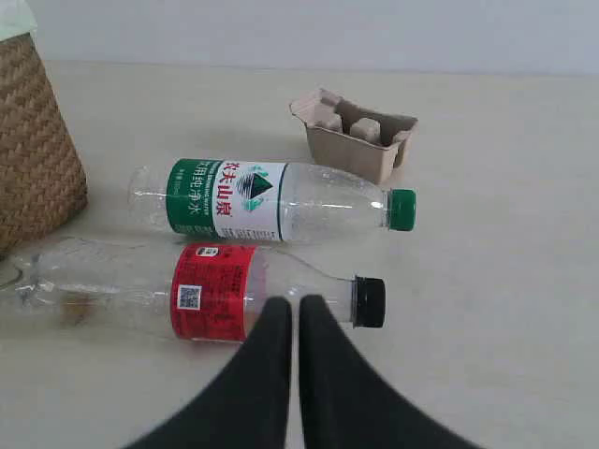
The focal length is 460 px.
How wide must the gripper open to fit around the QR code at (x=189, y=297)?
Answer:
roughly 0.015 metres
